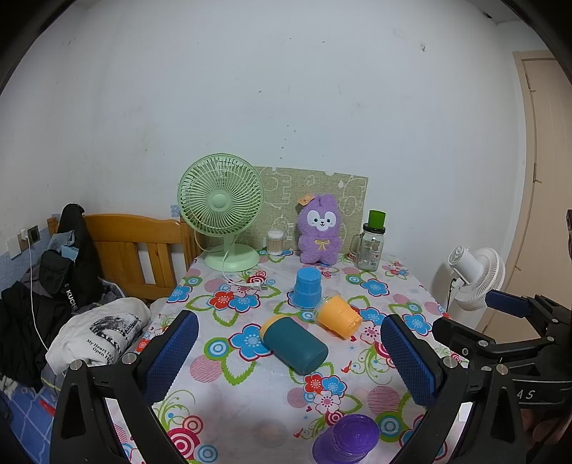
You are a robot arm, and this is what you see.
> If I pad the canvas so the white fan at (475,278) ends up centred, which side needs the extra padding, right or left?
right
> If a radar at the camera scanned the scene, which of the white fan at (475,278) or the teal cup at (295,344) would give the longer echo delay?
the white fan
> If the screen darkens row by row starting at the bottom, which of the teal cup at (295,344) or the green lid goes dark first?
the teal cup
> Which image direction, right or left, takes a centred tool away from the white fan at (475,278)?
left
> If this photo were printed on thin paper and held up to a light, would the orange cup at (338,316) look to the left or right of the green fan at (223,211) when seen from the front?
right
> Keeping the green fan at (223,211) visible while masking the green lid, from which side of the image should a card slide in: right or left?
right
